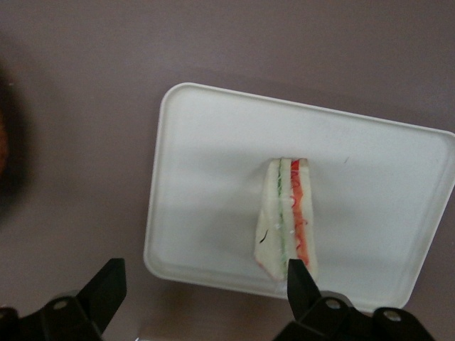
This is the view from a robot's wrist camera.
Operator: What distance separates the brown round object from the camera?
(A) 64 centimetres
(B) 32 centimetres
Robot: B
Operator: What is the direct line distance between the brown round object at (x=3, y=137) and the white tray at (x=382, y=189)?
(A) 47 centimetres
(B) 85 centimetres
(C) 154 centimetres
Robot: A
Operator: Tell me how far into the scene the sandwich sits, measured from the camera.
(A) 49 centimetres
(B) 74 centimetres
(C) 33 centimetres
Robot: C
